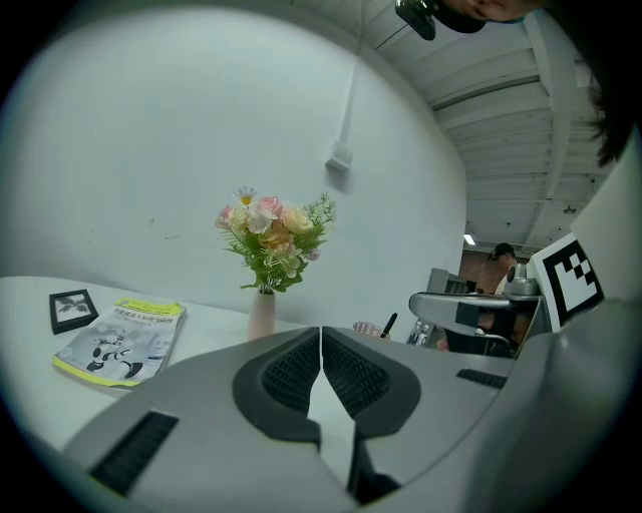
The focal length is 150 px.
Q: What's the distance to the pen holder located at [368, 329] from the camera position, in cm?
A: 33.5 cm
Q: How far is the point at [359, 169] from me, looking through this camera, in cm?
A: 58.5 cm
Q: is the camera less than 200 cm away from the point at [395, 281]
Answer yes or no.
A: Yes
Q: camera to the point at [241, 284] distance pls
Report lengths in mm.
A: 440 mm
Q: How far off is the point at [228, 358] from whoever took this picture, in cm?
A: 6.2 cm
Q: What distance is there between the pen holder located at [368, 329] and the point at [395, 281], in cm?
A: 55.7 cm
